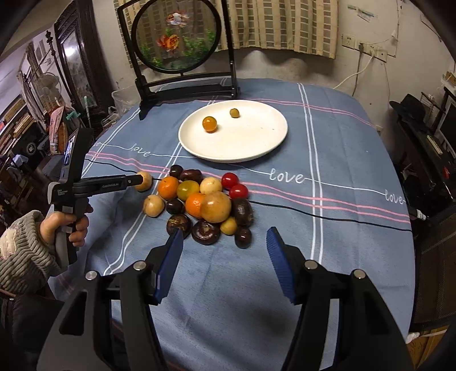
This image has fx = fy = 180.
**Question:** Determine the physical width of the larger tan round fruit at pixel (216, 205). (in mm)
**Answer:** My estimate is 41mm.

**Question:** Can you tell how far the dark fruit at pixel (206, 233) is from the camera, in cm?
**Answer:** Roughly 25.1cm.

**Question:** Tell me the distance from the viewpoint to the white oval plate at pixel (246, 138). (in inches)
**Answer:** Somewhere near 15.5in.

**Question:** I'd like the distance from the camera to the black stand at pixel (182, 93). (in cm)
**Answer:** 53.7cm.

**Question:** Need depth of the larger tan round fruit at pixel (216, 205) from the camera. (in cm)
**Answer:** The larger tan round fruit at pixel (216, 205) sits about 23.5cm away.

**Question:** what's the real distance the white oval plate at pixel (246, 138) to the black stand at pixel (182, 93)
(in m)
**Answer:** approx 0.323m

